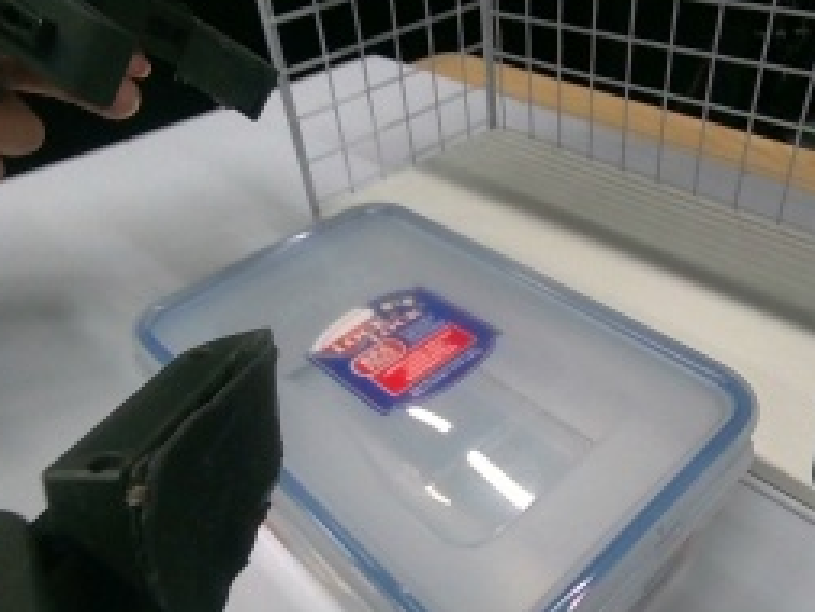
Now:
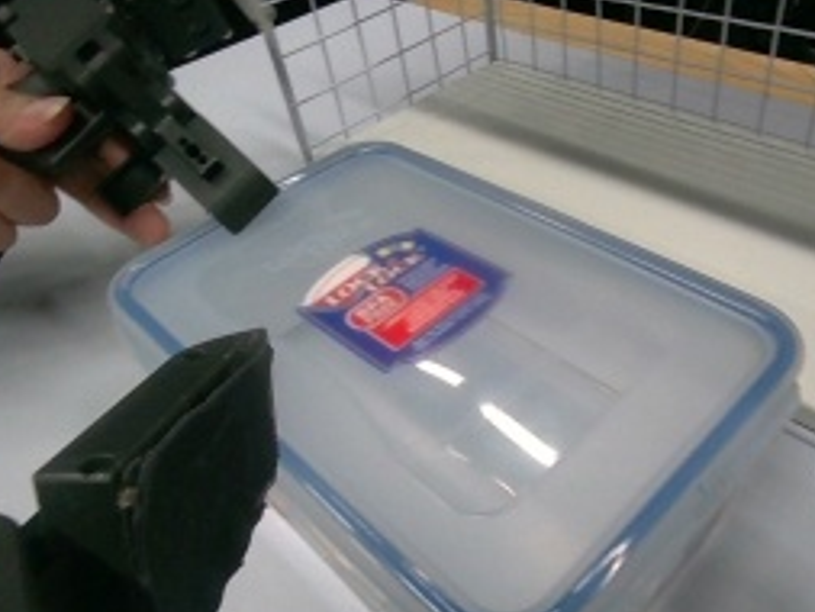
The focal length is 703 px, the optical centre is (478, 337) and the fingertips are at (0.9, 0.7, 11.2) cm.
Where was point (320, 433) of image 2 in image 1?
[323, 467]
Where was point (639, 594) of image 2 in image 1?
out of view
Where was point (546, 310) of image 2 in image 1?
[531, 366]
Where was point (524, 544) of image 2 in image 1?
[502, 573]
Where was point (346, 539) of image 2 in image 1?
[344, 564]
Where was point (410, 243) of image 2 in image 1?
[411, 299]
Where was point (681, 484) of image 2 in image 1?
[643, 526]
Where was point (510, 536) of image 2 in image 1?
[490, 566]
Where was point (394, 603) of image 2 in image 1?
out of view
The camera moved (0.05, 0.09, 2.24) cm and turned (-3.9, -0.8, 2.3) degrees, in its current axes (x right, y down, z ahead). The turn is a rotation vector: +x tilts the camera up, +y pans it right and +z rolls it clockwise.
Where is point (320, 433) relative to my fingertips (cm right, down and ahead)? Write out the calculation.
In image 1: (323, 467)
Lens distortion: small
Without the rotation = (323, 467) rotated by (3.9, 0.8, -2.3) degrees = (339, 424)
Parallax in x = 339 − 320 = 19 px
Pixels from centre = 339 − 478 = -139 px
Depth = (focal length × move right − pixels from centre × move ahead) / parallax = (703 × 0.05 − (-139) × 2.24) / 19 = (35.15 − (-311.36)) / 19 = 346.51 / 19 = 18.2 cm
Right of the camera = (x − centre x) × depth / focal length = (320 − 478) × 18.2 / 703 = -4.1 cm
Down from the camera = (y − centre y) × depth / focal length = (433 − 337) × 18.2 / 703 = 2.5 cm
From the fingertips = (right, down, depth) − fingertips = (-4.1, 2.5, 18.2) − (0.9, 0.7, 11.2) = (-5.0, 1.8, 7.0) cm
Between the fingers? no
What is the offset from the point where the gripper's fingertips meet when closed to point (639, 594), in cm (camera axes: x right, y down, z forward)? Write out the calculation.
In image 1: out of view, so can't triangulate
Depth ≈ 14.9 cm
Right of the camera = (x − centre x) × depth / focal length = (639 − 478) × 14.9 / 703 = 3.4 cm
Down from the camera = (y − centre y) × depth / focal length = (594 − 337) × 14.9 / 703 = 5.4 cm
From the fingertips = (right, down, depth) − fingertips = (3.4, 5.4, 14.9) − (0.9, 0.7, 11.2) = (2.5, 4.7, 3.7) cm
Between the fingers? no
